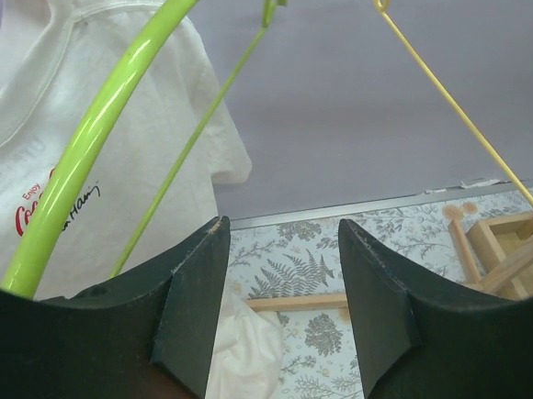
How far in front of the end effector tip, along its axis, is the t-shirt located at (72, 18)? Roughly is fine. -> 148 mm
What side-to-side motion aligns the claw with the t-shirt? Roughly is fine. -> 140 mm left
